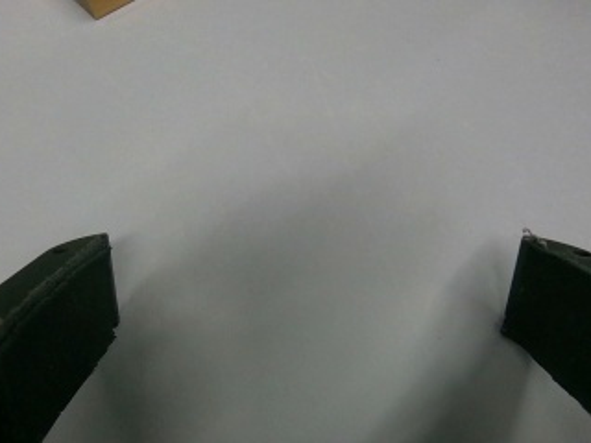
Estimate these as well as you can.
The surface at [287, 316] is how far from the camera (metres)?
0.089

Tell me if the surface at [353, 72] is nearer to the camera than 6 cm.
Nope.

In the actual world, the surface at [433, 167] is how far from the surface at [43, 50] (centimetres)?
12.8

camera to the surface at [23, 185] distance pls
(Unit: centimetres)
10.0

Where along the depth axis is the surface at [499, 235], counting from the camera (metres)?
0.100

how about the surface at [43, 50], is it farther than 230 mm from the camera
Nope.

